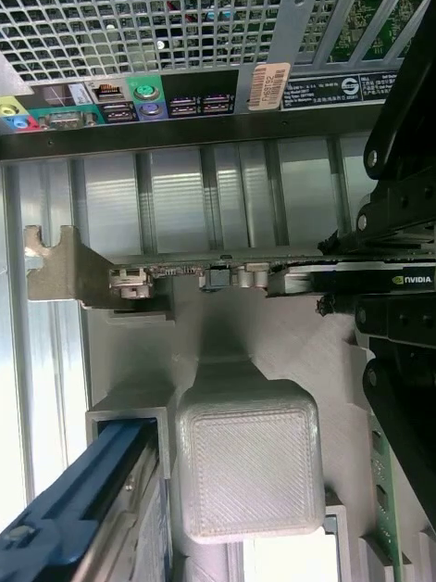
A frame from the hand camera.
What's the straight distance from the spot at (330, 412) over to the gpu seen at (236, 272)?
Around 12.0 centimetres.
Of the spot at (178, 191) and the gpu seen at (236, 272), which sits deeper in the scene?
The more distant is the spot at (178, 191).
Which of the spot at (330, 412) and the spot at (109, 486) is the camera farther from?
Farther: the spot at (330, 412)
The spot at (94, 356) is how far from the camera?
The depth is 21.4 centimetres.
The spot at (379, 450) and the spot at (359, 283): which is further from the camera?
That's the spot at (379, 450).
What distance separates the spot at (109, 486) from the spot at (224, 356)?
approx 11.5 centimetres
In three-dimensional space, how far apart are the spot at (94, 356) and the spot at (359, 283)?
I get 15.3 centimetres.
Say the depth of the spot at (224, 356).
About 21.3 centimetres.
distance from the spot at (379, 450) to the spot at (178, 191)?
Straight line: 18.7 centimetres.
